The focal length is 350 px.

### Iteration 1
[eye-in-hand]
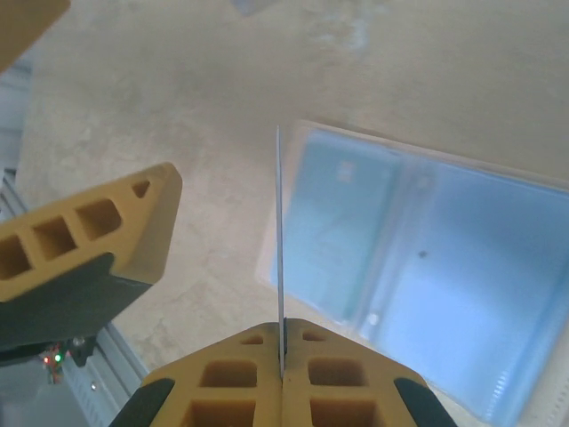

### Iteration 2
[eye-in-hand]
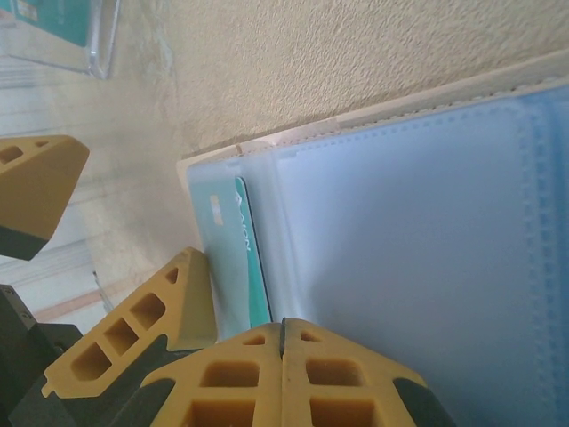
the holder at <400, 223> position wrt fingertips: right by 2cm, up by 4cm and back by 1cm

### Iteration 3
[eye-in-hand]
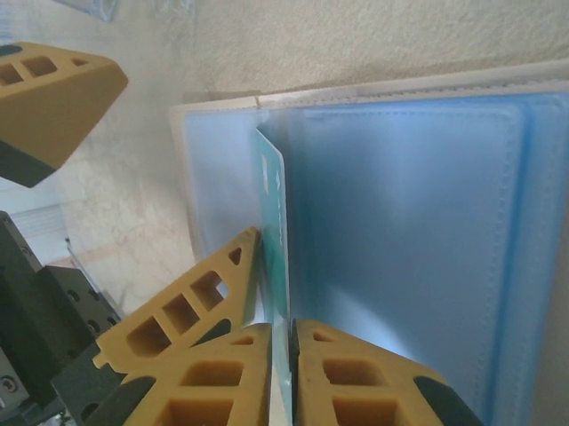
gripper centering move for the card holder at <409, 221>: right by 3cm and up by 3cm
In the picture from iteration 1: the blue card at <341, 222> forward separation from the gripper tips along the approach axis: 10cm
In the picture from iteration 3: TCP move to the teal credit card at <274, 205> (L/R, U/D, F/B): left by 0cm, up by 3cm and forward by 3cm
